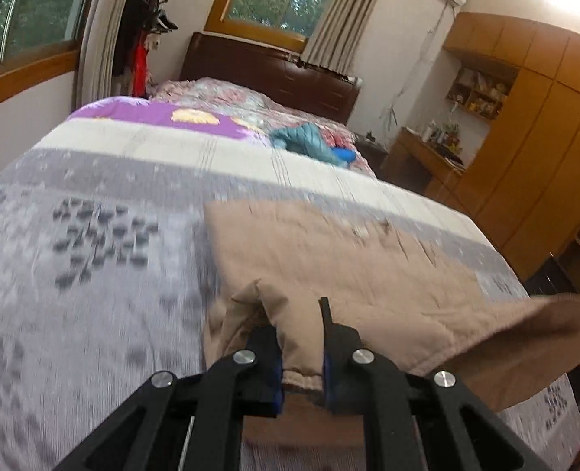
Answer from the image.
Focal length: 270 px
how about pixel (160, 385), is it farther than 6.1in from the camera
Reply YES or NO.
NO
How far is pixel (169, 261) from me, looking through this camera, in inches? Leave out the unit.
12.0
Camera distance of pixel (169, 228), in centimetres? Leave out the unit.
34.5
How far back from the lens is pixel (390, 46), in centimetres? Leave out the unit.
213.8
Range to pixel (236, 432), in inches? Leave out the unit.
2.1
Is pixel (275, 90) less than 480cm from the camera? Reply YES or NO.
YES
